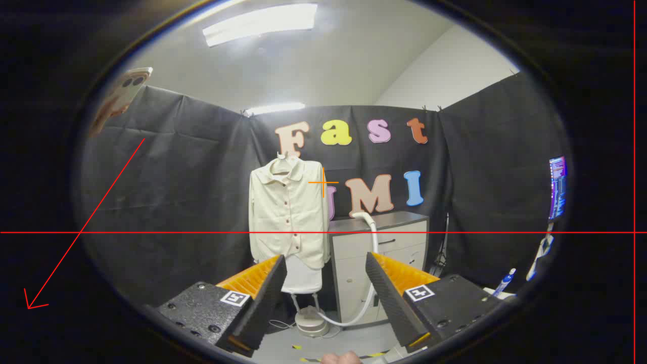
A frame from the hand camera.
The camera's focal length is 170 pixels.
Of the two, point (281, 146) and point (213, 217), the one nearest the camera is point (213, 217).
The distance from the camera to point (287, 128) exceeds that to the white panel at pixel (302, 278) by sixteen inches.
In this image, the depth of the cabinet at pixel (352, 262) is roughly thirty inches.
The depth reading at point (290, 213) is thirty-one inches.
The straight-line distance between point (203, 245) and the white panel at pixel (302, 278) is twenty-two inches.
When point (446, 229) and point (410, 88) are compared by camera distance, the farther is point (410, 88).
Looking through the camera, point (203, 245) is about twenty-five inches away.
